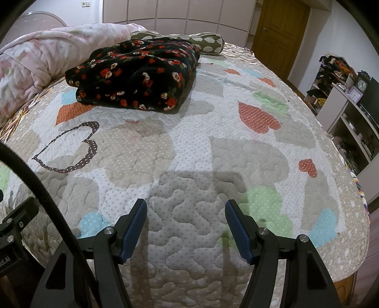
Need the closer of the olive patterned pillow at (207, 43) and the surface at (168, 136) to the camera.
The surface at (168, 136)
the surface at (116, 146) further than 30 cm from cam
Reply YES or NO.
NO
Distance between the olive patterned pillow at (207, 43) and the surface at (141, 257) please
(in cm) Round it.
70 cm
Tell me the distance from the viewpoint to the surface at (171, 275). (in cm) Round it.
9 cm
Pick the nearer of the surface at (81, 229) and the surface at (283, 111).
The surface at (81, 229)
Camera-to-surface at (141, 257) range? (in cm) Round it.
10 cm
